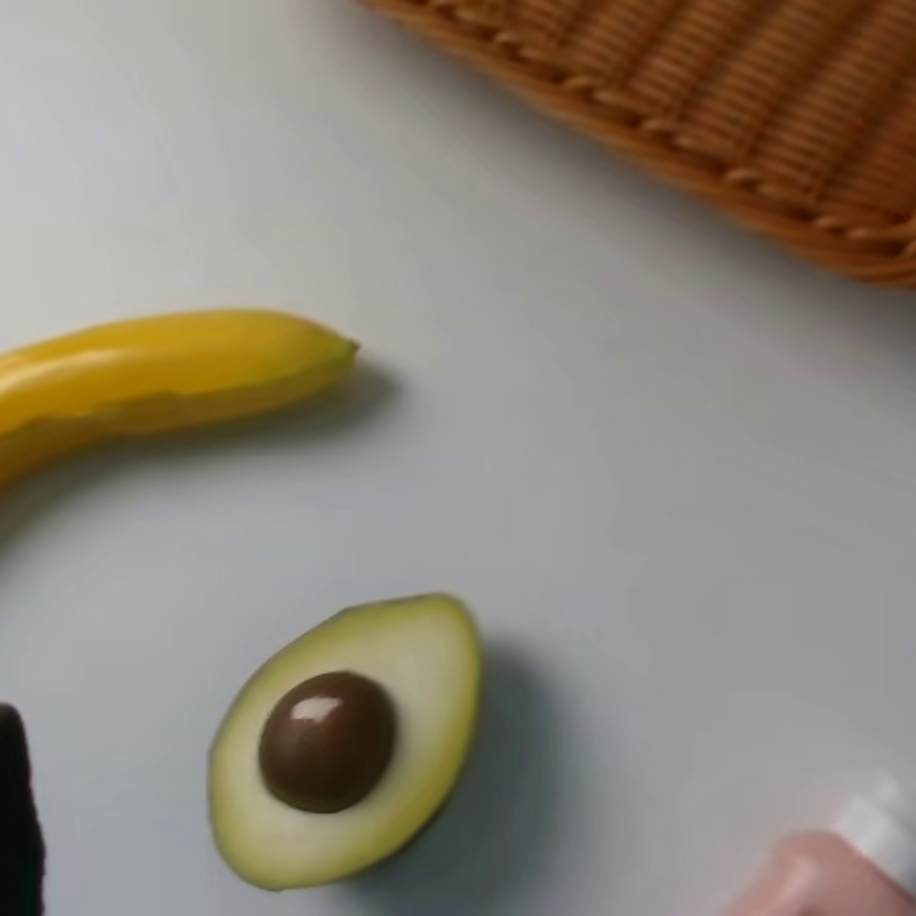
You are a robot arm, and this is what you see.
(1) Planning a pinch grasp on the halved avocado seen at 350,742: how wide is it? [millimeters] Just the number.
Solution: 89
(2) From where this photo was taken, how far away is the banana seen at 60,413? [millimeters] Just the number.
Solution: 357
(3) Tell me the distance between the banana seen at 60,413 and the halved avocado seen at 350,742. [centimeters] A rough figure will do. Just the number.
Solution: 13
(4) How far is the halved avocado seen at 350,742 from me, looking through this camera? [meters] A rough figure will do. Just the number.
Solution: 0.32
